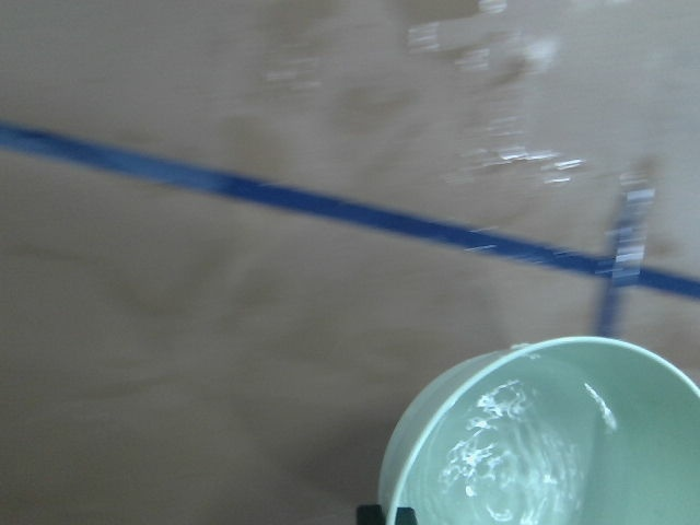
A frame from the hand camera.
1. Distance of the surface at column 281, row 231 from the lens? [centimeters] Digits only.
21.0
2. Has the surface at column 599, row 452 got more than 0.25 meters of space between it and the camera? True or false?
false
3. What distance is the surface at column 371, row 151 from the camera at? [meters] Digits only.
0.218
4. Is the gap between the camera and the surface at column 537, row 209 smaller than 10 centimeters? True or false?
false
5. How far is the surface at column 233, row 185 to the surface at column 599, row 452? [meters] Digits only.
0.180
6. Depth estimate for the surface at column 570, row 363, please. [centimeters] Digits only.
19.1
